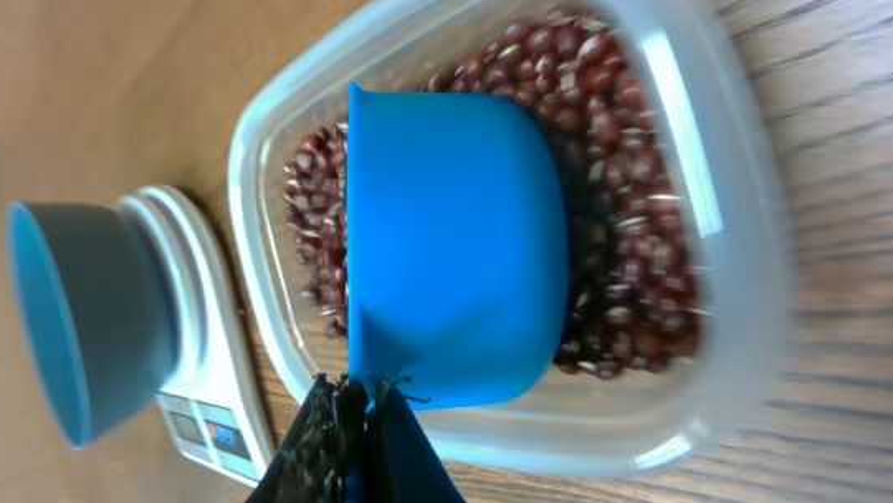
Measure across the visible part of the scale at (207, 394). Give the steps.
Actual size ~ 21.8 cm
Edges: (152, 185), (230, 476)
Size in the image = sqrt((230 - 152)**2 + (476 - 185)**2) = 301 px
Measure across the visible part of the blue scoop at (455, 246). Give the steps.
Actual size ~ 4.9 cm
Edges: (348, 246), (566, 246)
Size in the image = 566 - 348 = 218 px
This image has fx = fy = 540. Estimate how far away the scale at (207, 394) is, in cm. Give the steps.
Depth = focal length * actual size / size in the image = 540 * 21.8 / 301 = 39.1 cm
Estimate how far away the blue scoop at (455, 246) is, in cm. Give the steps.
Depth = focal length * actual size / size in the image = 540 * 4.9 / 218 = 12.1 cm
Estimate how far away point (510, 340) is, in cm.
11.2
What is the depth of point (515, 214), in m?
0.12
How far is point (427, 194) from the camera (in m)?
0.12
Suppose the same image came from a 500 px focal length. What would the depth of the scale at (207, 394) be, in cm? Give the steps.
Depth = focal length * actual size / size in the image = 500 * 21.8 / 301 = 36.2 cm
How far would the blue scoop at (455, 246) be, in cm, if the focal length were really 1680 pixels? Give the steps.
Depth = focal length * actual size / size in the image = 1680 * 4.9 / 218 = 37.8 cm
